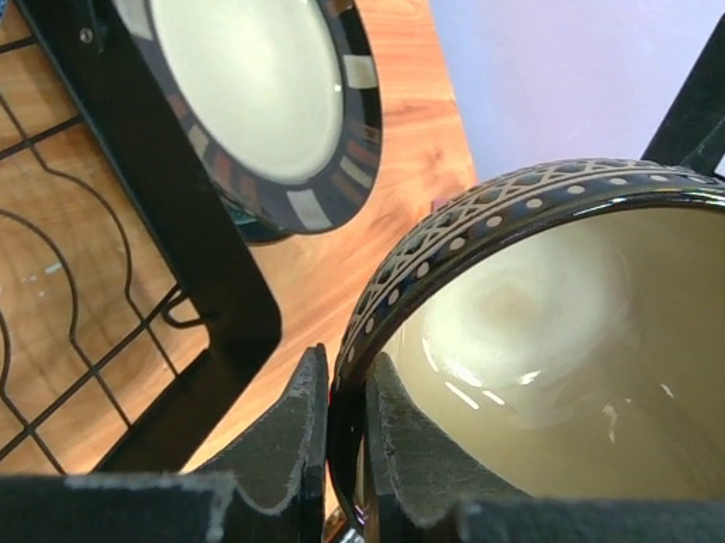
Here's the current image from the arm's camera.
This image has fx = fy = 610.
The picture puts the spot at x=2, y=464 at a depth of 236 millimeters.
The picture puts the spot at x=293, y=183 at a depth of 356 millimeters.
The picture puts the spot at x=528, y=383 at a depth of 176 millimeters.
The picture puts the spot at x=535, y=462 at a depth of 171 millimeters.
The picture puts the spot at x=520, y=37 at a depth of 756 millimeters.
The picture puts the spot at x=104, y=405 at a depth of 280 millimeters.
